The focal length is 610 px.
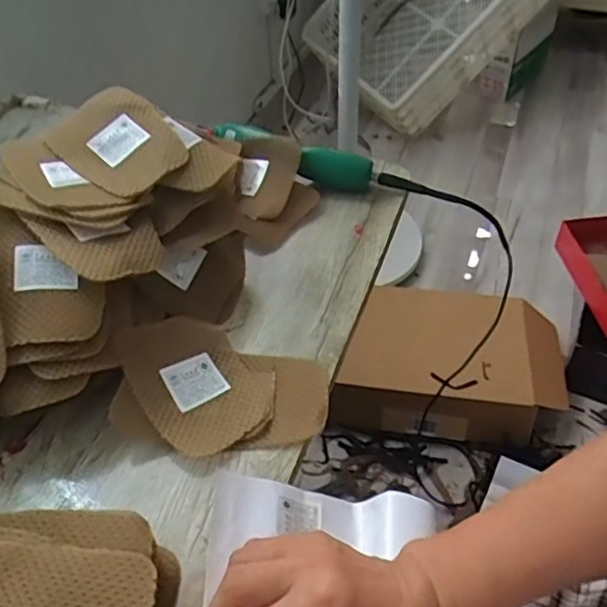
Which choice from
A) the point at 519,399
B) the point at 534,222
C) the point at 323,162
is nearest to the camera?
the point at 323,162

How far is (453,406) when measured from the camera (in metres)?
1.041

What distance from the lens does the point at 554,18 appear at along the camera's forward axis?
6.268ft

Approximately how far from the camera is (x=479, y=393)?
1.032 m

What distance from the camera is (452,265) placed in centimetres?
141.1

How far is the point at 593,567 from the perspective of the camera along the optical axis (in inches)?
13.31

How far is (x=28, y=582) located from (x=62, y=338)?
16.4 centimetres

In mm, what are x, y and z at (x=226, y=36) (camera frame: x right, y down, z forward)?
(-220, -761, 1740)

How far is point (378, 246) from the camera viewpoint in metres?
0.635

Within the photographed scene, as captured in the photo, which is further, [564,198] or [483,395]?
[564,198]

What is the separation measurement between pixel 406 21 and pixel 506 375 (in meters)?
1.348

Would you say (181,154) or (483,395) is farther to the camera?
(483,395)

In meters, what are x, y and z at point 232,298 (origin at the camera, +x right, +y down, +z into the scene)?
(-0.069, -0.005, 0.591)

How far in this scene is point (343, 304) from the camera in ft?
1.908

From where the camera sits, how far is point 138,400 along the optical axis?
0.470m

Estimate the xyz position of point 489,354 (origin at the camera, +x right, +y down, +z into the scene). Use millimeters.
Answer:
(324, 90, 1067)

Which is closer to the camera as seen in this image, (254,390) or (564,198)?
(254,390)

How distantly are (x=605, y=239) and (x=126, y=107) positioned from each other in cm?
97.8

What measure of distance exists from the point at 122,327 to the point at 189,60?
1.402 m

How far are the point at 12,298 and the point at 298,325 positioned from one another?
240 millimetres

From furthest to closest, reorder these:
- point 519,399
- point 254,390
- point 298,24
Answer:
point 298,24
point 519,399
point 254,390

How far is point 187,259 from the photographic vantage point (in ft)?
1.869

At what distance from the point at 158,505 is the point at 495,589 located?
238mm
